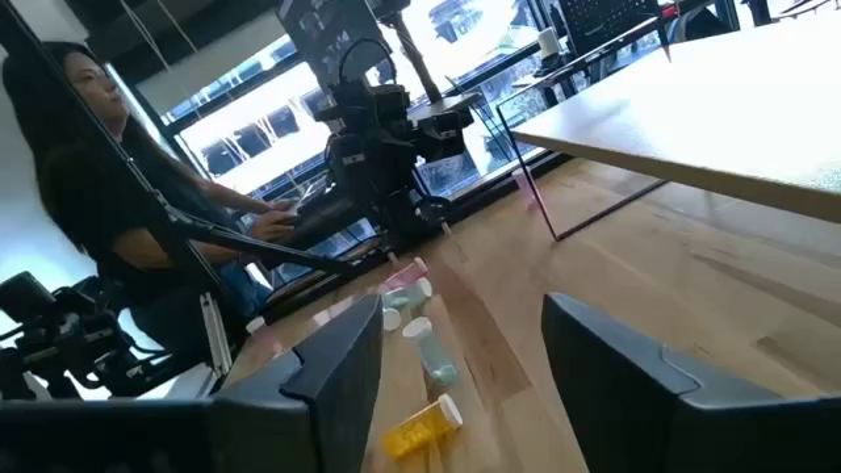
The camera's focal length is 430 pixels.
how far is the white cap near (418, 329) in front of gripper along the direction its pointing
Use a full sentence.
Along where the gripper points, the separation between its tips and the white cap near (418, 329) is 9.0 inches.
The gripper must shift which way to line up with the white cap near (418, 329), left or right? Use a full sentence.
The lateral correction needed for the white cap near (418, 329) is to the left.
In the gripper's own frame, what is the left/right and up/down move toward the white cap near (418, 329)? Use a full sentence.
Aligning the claw with the white cap near (418, 329) in the gripper's frame takes 0.8 inches left and 6.0 inches down.
